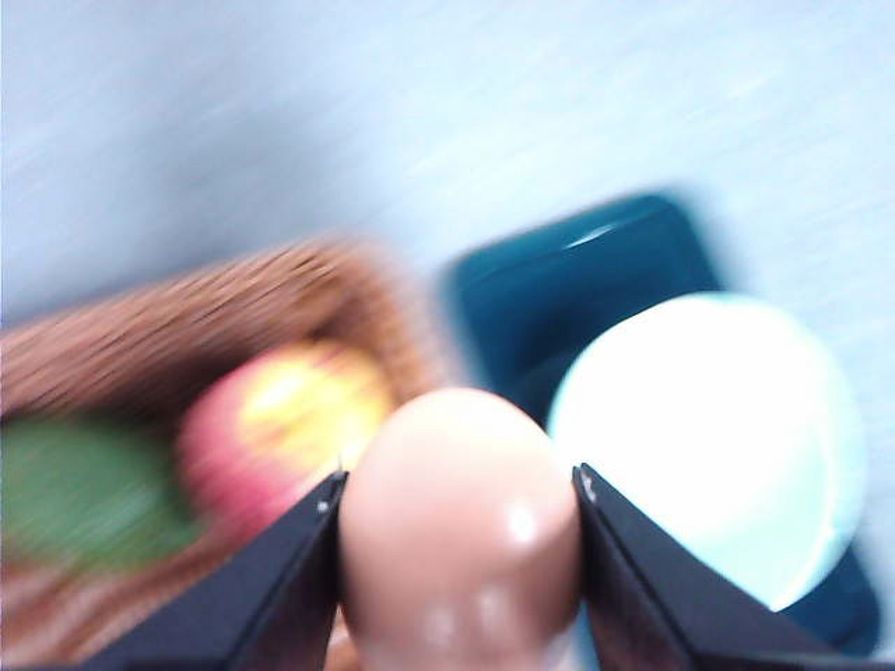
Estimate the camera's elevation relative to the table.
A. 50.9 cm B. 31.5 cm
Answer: B.
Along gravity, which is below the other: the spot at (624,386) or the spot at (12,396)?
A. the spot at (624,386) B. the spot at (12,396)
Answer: A.
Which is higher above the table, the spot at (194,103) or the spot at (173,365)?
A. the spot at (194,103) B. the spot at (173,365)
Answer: B.
